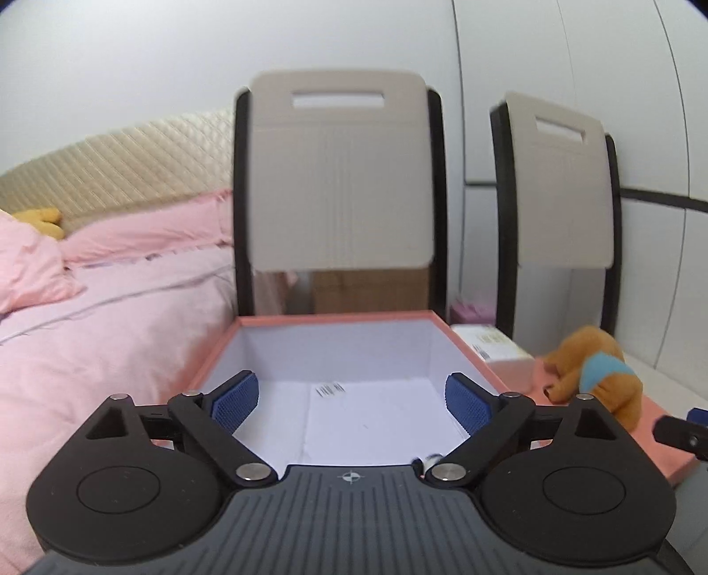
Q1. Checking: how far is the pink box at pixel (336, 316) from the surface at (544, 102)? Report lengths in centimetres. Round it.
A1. 58

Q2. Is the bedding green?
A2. No, it's pink.

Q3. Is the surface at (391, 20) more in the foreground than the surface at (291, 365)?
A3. No.

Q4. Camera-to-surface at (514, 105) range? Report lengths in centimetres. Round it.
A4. 48

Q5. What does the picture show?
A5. It shows a robot gripper facing an open white container in a bedroom, with a pink bed to the left and a plush toy to the right.

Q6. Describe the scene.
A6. A black gripper with blue pads is in the foreground, in front of an open white bin with a pink rim. A bed with pink bedding is on the left, and a brown plush toy with a blue band lies on a pink surface to the right. Two light-coloured panels with dark side edges stand upright behind, near white cabinets or wall panels.

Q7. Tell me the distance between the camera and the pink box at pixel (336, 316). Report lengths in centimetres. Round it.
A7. 50

